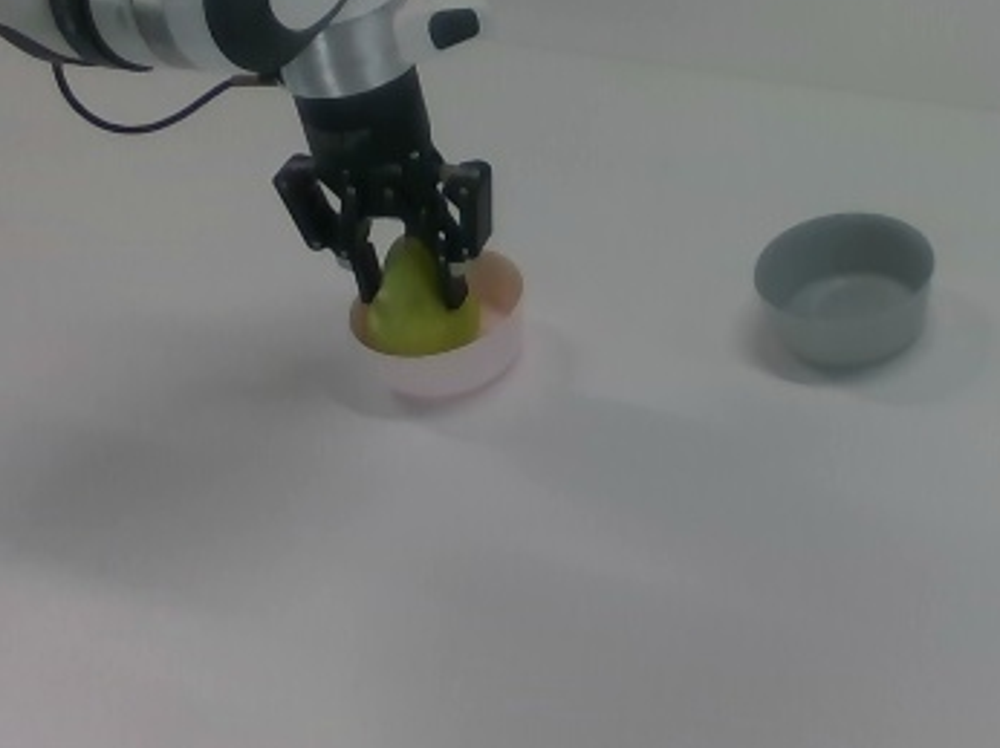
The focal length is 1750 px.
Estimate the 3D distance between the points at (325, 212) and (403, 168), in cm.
9.4
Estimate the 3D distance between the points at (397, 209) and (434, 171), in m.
0.035
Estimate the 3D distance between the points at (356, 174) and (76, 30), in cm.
21.5
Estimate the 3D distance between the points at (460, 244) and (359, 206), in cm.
6.9
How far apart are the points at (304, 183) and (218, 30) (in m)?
0.238
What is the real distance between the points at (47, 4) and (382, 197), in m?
0.242
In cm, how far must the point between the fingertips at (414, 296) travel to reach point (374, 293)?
2.8
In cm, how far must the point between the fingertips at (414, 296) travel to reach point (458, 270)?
5.1
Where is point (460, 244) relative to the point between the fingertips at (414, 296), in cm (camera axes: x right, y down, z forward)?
3.9, -3.7, -5.3
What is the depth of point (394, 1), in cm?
102.1
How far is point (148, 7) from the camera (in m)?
0.899
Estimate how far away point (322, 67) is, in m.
1.011
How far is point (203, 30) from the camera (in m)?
0.894
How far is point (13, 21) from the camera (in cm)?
91.8
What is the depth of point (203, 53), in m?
0.907
